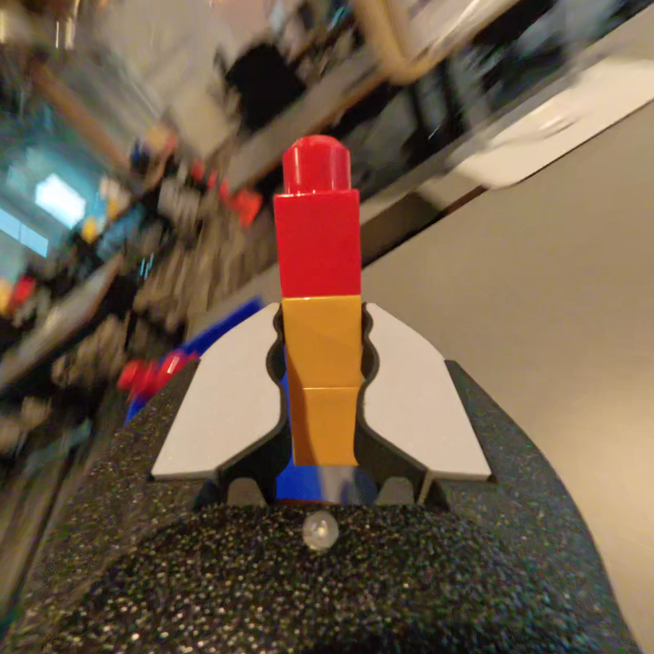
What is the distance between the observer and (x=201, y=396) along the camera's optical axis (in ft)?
0.262

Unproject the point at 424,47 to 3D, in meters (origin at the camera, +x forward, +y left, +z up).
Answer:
(0.378, -0.122, 0.351)

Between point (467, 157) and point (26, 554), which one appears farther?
point (26, 554)

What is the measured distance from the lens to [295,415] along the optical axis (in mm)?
124

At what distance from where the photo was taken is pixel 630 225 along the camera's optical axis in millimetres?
287

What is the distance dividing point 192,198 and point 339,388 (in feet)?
14.459

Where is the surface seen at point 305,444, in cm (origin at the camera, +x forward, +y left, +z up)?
(12.6, 1.0, -5.2)

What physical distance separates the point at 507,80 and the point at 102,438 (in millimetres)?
3901

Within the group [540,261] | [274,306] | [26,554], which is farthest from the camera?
[26,554]

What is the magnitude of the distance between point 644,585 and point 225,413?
0.255 m

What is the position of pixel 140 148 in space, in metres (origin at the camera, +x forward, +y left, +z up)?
(4.782, 3.048, 2.895)

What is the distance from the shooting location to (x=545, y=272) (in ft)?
0.994

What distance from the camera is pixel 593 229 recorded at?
0.996 ft

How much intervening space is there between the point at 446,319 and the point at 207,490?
0.316m

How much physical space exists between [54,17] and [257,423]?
7.930m

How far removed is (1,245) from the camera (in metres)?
4.920

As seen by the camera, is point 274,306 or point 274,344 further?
point 274,306

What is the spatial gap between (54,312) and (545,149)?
3.111 metres

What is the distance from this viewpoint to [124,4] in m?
4.792

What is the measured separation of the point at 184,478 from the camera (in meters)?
0.060

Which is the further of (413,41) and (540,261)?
(413,41)

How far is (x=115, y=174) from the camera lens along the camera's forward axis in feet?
10.484

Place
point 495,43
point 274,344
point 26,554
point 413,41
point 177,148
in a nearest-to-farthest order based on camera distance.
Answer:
point 274,344
point 413,41
point 495,43
point 26,554
point 177,148
